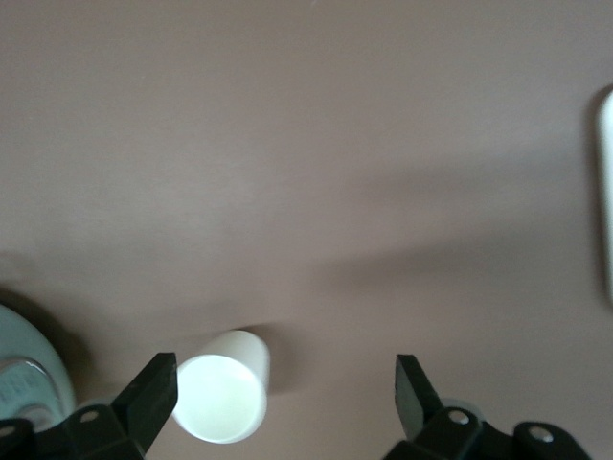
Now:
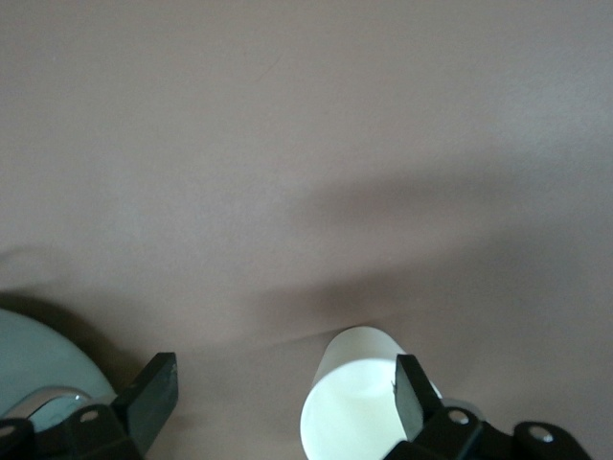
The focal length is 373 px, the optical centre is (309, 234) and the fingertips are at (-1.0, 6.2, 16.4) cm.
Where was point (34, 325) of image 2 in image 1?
[5, 311]
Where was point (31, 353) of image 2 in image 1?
[1, 333]
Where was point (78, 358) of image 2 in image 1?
[37, 338]
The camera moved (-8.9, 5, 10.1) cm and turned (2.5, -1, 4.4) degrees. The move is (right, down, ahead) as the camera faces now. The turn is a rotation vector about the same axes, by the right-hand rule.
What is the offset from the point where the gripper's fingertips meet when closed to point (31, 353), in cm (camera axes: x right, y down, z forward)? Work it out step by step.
Same point in image 1: (1, 333)
Lens distortion: small, but the parallax is too slight for a reliable depth
Depth ~ 23.4 cm
Right of the camera ~ -17.7 cm
Down from the camera ~ 7.6 cm
From the fingertips = (right, down, depth) - fingertips = (-17.7, 7.6, 23.4) - (-1.0, 6.2, 16.4) = (-16.7, 1.4, 7.0) cm
Is that point where the fingertips would close? no
